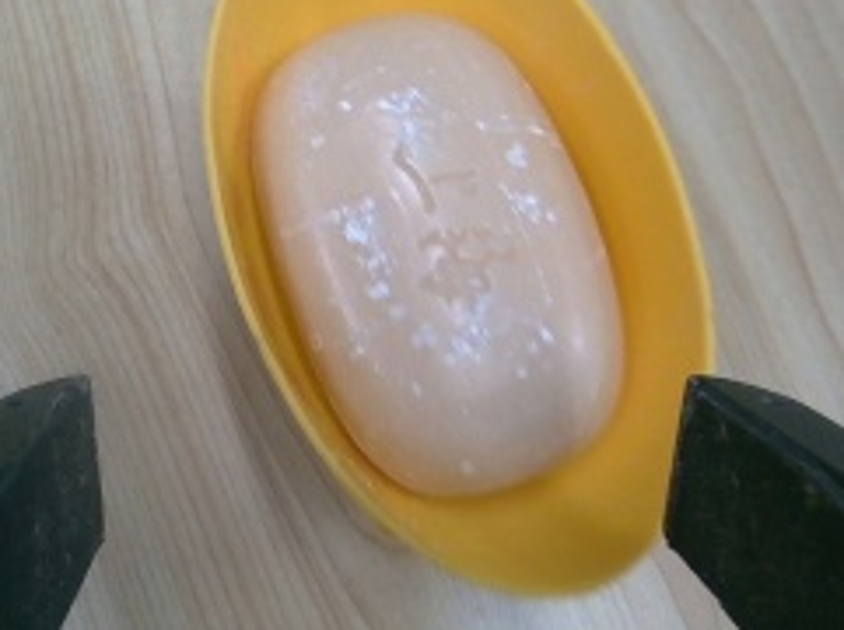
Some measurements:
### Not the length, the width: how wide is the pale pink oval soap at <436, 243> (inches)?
Approx. 2.1 in.

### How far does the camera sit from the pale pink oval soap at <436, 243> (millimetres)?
Approx. 127 mm.

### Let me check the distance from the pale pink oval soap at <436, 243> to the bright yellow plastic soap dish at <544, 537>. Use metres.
Approx. 0.053 m.

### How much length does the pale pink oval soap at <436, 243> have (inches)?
Approx. 3.3 in.

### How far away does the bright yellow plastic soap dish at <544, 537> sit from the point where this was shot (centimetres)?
Approx. 12.8 cm.

